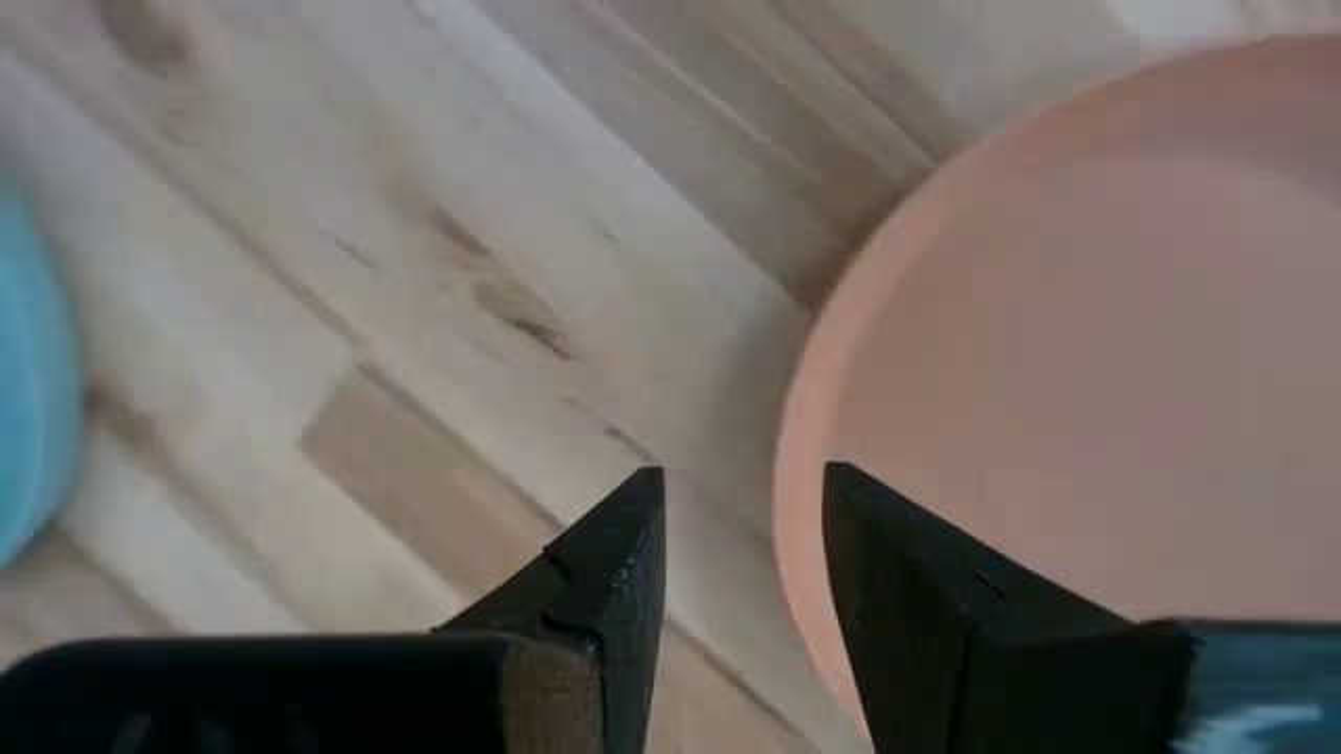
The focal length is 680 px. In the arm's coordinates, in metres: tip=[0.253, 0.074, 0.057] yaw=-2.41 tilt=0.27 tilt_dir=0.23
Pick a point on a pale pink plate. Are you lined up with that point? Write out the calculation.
Pale pink plate: at (1069, 373)
Going straight down, the gripper lands at: (785, 396)
Gap right in the image ≈ 0.067 m
Gap up in the image ≈ 0.007 m
Image right, in the arm's axes = (cos(yaw), sin(yaw)) = (cos(-2.41), sin(-2.41)) = (-0.744, -0.668)
Image up, in the arm's axes = (-sin(yaw), cos(yaw)) = (0.668, -0.744)
Move = gap right × image right + gap up × image up = 0.067 × (-0.744, -0.668) + 0.007 × (0.668, -0.744) = (-0.045, -0.050) m
Target = tip + move = (0.253, 0.074) + (-0.045, -0.050) = (0.208, 0.024) m
Distance to move = √((-0.045)² + (-0.050)²) = 0.067 m
Lined up (within 0.02 m)? 0.067 ≥ 0.02, so no
